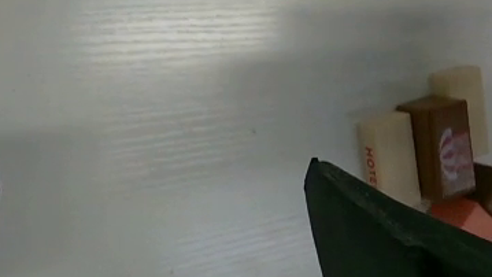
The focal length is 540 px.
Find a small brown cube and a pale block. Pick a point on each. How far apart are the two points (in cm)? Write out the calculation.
Small brown cube: at (440, 125), depth: about 32.1 cm
Pale block: at (385, 143), depth: about 32.8 cm
Difference in the image plane: about 3.2 cm
Depth difference = 32.8 - 32.1 = 0.7 cm
Straight-line distance = sqrt(difference in the image plane^2 + depth difference^2) = sqrt(3.2^2 + 0.7^2) = 3.3 cm
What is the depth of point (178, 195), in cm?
29.9
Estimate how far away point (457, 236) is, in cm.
9.0
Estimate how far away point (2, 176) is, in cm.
26.7
